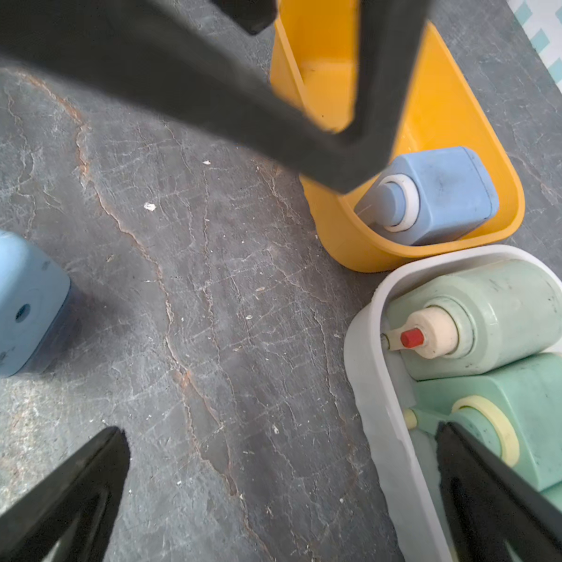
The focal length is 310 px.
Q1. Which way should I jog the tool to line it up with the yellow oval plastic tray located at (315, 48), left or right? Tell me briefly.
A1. Right, that's it.

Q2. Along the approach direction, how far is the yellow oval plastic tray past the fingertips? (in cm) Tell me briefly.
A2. 31.6 cm ahead.

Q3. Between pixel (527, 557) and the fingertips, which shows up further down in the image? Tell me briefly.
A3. Pixel (527, 557) is further down in the image.

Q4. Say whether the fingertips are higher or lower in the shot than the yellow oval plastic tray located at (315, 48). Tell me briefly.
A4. In the shot, the fingertips appear lower than the yellow oval plastic tray located at (315, 48).

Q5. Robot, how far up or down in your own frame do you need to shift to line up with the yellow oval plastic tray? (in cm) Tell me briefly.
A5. Looks like 13.5 cm up.

